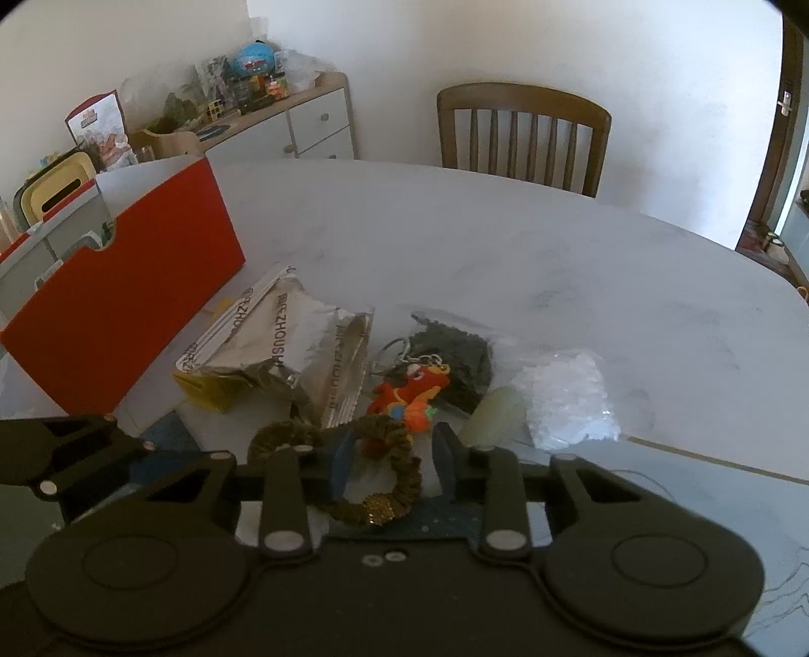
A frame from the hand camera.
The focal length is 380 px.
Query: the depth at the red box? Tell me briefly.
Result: In camera coordinates, the red box has a depth of 19.5 centimetres.
